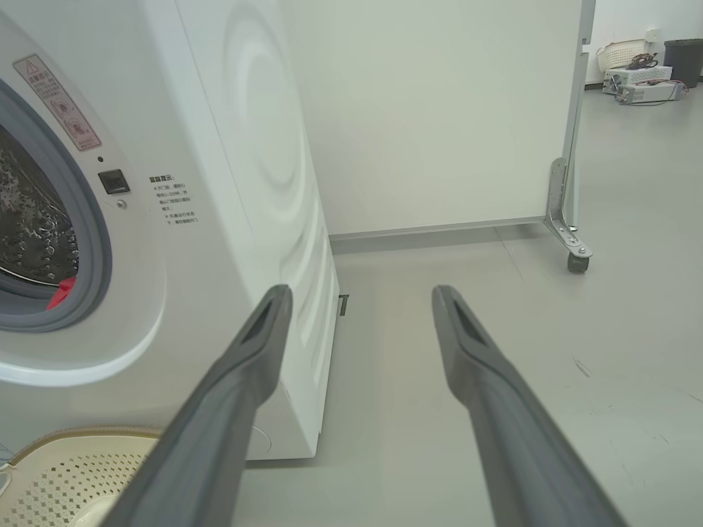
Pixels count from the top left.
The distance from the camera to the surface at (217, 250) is 34.2 cm.
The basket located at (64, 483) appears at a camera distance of 49.0 cm.
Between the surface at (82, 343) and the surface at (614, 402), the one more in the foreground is the surface at (82, 343).
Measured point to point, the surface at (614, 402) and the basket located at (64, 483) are 86.3 cm apart.
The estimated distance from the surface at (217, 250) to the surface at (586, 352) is 67.4 cm.
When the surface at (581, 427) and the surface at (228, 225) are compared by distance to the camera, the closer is the surface at (228, 225).
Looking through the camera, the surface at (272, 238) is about 45.6 cm away.
